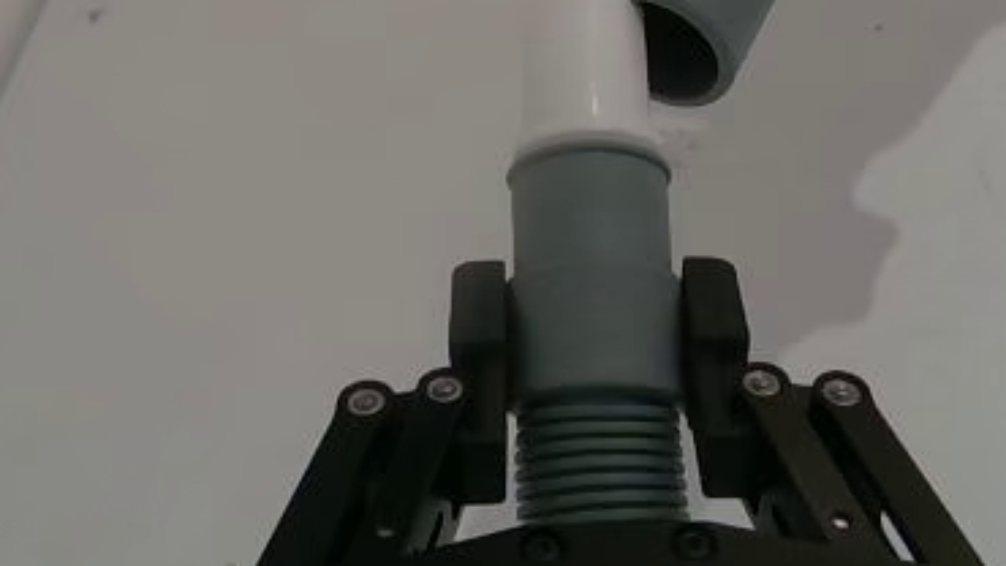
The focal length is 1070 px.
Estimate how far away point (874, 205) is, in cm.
32.5
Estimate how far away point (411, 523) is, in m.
0.133
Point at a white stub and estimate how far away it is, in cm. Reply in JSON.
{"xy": [585, 69], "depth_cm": 17.0}
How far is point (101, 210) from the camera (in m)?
0.409
